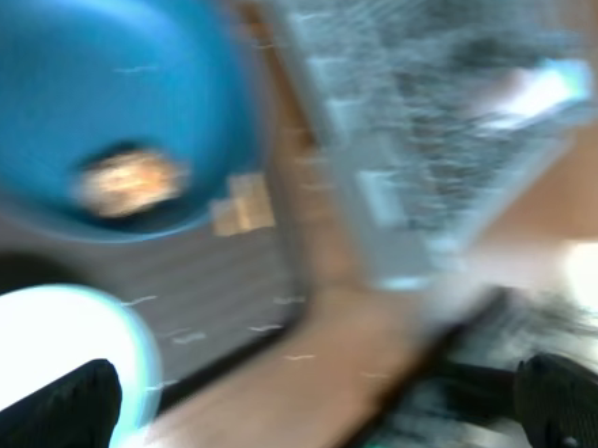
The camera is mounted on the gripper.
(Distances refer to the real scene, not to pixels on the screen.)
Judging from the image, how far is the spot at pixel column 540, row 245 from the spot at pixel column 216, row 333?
About 55.4 cm apart.
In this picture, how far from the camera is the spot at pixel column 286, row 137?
About 41.4 cm.
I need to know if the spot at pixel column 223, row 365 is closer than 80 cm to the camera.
Yes.
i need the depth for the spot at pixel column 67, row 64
Somewhere near 30.8 cm.
